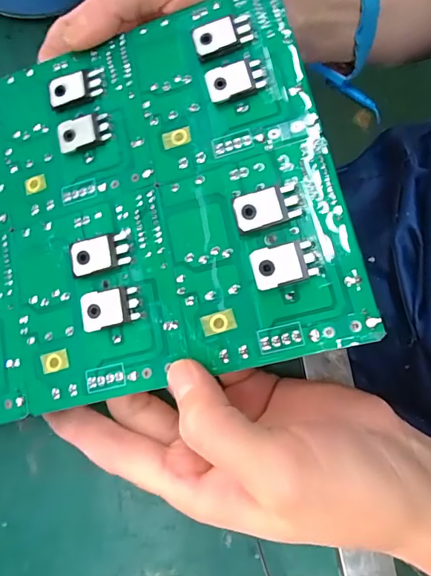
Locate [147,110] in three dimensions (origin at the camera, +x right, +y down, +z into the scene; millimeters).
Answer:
(-31, -81, 191)

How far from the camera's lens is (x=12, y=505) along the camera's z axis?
0.210 metres

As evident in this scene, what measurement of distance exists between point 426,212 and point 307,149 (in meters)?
0.162

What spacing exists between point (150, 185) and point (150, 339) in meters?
0.066

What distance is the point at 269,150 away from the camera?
0.574ft

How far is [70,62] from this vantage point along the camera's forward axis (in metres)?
0.204

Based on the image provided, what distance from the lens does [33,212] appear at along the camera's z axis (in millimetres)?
196

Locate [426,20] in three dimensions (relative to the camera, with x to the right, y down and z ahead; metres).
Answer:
(0.142, -0.182, 0.284)

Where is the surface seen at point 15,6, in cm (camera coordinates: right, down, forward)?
(-12.7, -17.9, 26.2)

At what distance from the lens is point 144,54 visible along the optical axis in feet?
0.641

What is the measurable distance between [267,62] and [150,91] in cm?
5.3

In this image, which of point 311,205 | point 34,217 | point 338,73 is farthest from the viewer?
point 338,73

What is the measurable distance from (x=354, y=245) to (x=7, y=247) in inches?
6.01

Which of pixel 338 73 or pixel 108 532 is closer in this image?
pixel 108 532

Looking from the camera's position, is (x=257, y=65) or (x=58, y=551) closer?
(x=257, y=65)

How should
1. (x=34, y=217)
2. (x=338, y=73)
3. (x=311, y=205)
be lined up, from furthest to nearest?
(x=338, y=73) → (x=34, y=217) → (x=311, y=205)

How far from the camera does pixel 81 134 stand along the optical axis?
0.191 m

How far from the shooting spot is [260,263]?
0.164 metres

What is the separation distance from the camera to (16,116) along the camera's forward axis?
0.675 ft

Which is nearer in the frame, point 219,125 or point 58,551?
point 219,125

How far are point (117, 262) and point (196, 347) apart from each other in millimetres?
48

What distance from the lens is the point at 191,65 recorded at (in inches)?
7.42

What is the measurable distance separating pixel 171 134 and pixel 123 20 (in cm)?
6.3
